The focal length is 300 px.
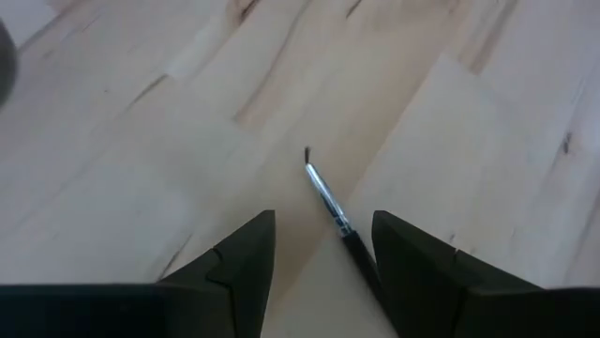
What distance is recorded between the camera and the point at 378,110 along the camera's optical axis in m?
0.128

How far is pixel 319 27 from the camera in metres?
0.131

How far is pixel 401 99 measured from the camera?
0.429 feet

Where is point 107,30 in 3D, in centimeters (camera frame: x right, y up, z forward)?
(-7.5, 5.4, 11.6)

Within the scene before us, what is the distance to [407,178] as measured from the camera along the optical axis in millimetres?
124

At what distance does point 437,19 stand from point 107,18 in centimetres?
14.2

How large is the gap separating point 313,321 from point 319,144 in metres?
0.066

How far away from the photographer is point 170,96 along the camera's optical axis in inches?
4.52

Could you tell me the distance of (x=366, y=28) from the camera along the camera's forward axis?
0.442ft

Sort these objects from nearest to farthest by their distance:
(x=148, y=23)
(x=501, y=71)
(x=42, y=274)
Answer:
(x=42, y=274) < (x=148, y=23) < (x=501, y=71)

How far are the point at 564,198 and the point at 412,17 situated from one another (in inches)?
4.20

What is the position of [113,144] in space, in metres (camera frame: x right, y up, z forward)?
(-0.068, 0.010, 0.108)

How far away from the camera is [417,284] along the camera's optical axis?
7.5cm

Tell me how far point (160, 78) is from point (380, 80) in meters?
0.089

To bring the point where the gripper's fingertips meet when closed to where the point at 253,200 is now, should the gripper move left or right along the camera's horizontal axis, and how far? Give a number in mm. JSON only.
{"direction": "left", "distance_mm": 28}

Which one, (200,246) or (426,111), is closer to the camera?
(200,246)

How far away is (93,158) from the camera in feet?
0.349

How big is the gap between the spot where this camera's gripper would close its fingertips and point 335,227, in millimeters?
7

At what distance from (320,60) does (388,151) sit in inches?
1.88

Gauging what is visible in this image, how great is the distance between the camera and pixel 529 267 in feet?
0.411

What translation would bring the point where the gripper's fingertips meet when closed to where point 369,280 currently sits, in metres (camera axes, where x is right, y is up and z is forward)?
(0.015, -0.021, 0.003)

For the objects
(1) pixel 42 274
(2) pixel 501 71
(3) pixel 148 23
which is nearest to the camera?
(1) pixel 42 274

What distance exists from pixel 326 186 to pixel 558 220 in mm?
105

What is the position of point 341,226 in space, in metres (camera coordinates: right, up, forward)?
(0.015, -0.021, 0.116)

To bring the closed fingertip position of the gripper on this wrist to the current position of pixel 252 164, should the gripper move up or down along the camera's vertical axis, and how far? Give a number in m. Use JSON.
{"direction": "up", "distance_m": 0.022}

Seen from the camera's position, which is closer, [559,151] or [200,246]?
[200,246]
